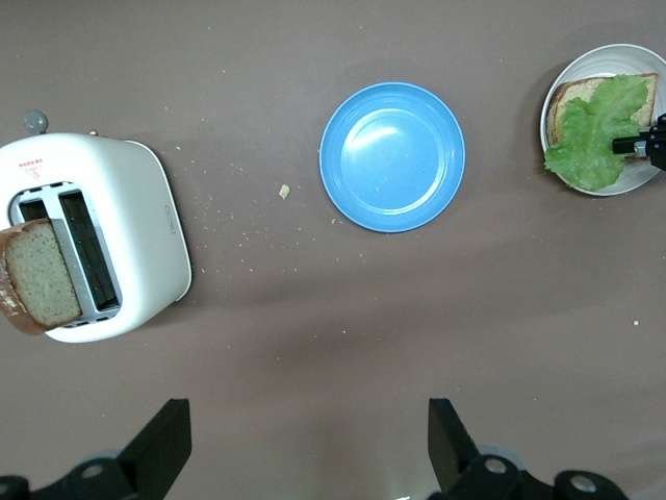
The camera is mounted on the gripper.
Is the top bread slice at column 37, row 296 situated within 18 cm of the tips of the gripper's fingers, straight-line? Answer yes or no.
No
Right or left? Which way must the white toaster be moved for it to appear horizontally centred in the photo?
Right
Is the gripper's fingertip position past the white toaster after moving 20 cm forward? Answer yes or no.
No
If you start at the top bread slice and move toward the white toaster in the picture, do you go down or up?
Up
